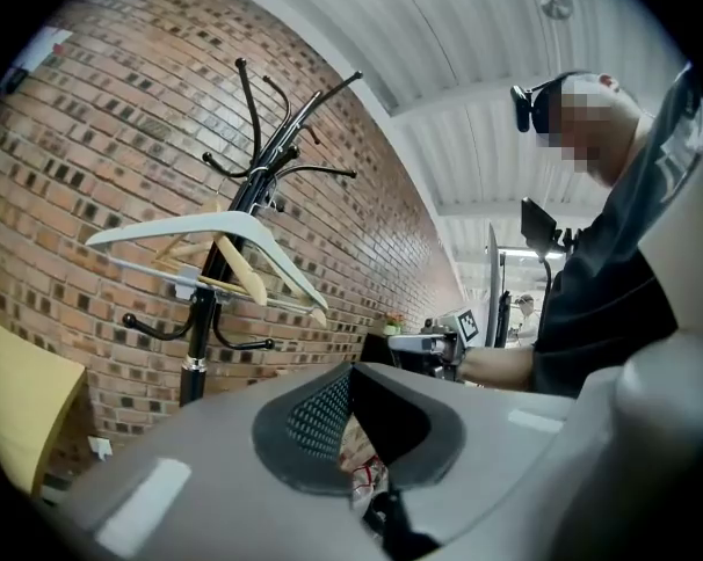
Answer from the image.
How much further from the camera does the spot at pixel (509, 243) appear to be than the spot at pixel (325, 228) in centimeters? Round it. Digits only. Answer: 178
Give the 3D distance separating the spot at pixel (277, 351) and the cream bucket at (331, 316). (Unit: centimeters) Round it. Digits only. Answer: Not in view
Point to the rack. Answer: (251, 195)
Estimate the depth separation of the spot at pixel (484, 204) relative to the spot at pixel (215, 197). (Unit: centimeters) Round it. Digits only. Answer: 152
